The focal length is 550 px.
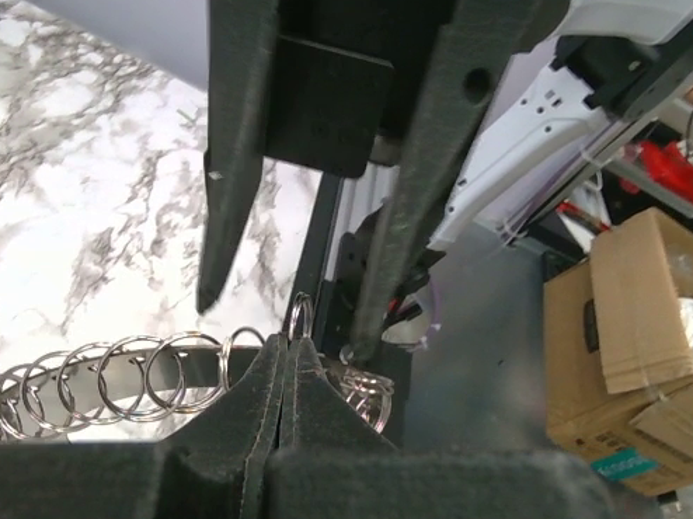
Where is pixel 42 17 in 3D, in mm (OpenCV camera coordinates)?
(-401, -320, 707)

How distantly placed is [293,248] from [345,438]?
1.984 feet

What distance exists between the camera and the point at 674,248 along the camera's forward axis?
2.385ft

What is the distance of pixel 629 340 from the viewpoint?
2.031 ft

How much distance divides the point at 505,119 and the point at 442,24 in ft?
1.252

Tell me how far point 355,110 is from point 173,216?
47.0 centimetres

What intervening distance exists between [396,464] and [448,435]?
0.624m

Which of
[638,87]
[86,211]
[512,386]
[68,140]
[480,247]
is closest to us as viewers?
[638,87]

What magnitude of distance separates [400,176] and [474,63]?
0.035 metres

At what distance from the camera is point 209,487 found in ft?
0.139

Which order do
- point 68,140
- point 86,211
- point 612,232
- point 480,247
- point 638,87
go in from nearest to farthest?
point 638,87
point 86,211
point 68,140
point 612,232
point 480,247

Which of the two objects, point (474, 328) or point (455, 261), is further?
point (455, 261)

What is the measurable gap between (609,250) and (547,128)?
0.323 metres

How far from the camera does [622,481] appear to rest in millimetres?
689

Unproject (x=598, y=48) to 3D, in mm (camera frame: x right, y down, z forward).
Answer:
(206, -173, 465)

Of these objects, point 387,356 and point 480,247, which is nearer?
point 387,356

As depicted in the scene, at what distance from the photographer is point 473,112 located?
0.503 ft

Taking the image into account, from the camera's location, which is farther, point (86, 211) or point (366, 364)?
point (366, 364)

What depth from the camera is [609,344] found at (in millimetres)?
635

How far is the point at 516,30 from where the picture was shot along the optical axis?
0.484 feet

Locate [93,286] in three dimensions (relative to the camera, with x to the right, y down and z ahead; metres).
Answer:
(-0.245, 0.026, 0.516)

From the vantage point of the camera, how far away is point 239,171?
0.153 meters

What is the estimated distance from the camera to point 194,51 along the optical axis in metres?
0.783
